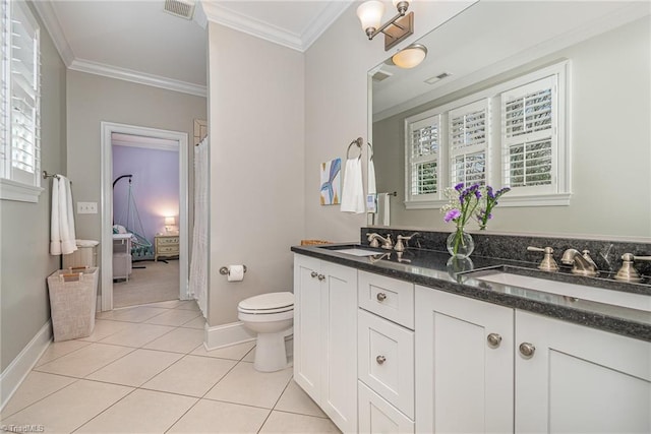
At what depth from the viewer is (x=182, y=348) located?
2.33 m

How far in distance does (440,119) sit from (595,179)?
75 centimetres

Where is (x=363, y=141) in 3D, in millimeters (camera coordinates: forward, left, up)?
(2012, -261, 514)

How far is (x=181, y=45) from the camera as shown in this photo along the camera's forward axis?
9.21 feet

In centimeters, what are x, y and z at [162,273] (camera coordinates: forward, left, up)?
(505, 280, -98)

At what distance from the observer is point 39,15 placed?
2248 mm

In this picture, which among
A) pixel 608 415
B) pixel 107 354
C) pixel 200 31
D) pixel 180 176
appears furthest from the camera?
pixel 180 176

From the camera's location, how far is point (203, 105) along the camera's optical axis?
377cm

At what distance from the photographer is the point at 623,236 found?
95 centimetres

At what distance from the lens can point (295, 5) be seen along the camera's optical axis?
2279 millimetres

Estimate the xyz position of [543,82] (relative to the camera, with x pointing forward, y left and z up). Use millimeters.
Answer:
(1148, -851, 524)

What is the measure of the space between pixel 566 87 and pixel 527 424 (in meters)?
1.12

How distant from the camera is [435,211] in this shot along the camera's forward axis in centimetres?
158

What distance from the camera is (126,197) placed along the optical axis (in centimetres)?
661

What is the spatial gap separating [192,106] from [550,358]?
410 cm

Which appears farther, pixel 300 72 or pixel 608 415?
pixel 300 72

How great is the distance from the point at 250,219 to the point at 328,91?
123cm

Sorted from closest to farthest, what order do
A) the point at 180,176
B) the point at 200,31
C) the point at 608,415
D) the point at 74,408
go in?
the point at 608,415, the point at 74,408, the point at 200,31, the point at 180,176

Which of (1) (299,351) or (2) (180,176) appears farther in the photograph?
(2) (180,176)

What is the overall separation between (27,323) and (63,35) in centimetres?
248

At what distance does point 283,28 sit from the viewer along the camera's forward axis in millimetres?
2559

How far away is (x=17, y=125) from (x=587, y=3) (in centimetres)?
299

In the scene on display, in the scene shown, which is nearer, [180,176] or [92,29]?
[92,29]
